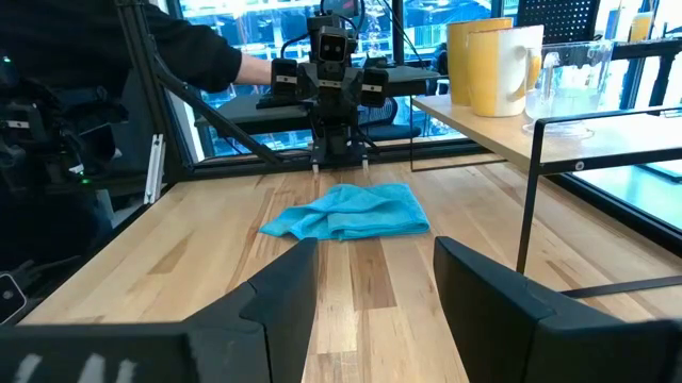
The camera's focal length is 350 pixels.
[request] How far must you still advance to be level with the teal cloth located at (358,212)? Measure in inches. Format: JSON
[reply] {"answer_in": 14.7}
